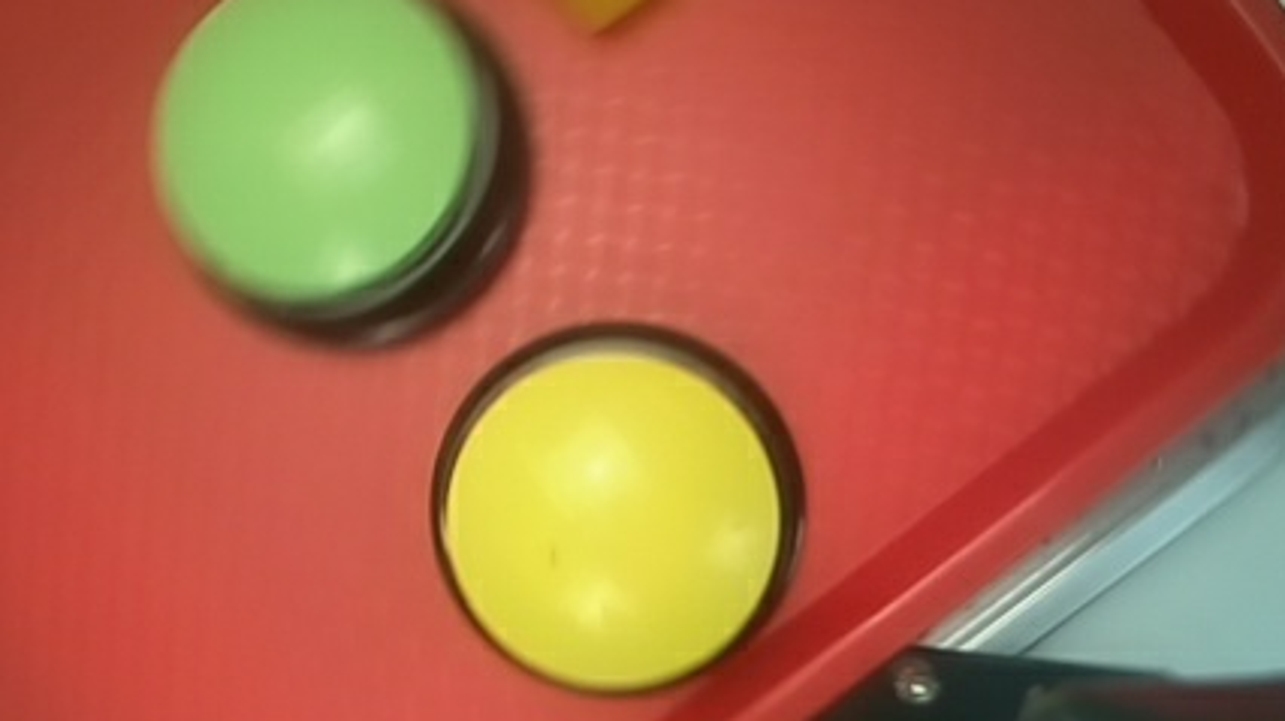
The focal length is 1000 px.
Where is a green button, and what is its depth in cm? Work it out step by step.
Pixel: (318, 122)
Opposite edges: (195, 255), (440, 10)
Apparent size = √((440 − 195)² + (255 − 10)²) = 346 px
True size ≈ 7.5 cm
Depth = focal length × true size ÷ apparent size = 1000 × 7.5 ÷ 346 = 21.7 cm
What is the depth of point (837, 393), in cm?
24.1
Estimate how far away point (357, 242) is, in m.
0.21
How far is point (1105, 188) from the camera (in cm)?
23.6
